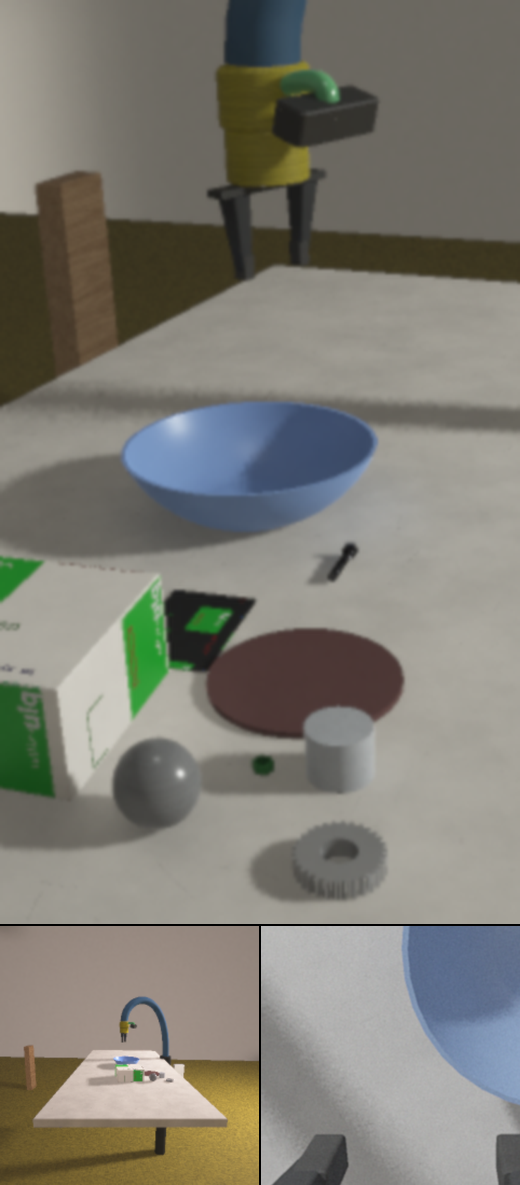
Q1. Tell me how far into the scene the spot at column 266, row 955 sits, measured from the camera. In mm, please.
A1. 253 mm

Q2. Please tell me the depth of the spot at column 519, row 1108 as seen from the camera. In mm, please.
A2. 262 mm

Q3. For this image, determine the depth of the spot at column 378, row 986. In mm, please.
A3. 248 mm

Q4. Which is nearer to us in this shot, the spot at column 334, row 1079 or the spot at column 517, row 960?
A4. the spot at column 517, row 960

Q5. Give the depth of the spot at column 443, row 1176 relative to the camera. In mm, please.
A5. 289 mm

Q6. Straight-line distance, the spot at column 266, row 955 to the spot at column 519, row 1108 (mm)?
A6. 192 mm

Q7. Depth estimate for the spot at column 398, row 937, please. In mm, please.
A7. 235 mm

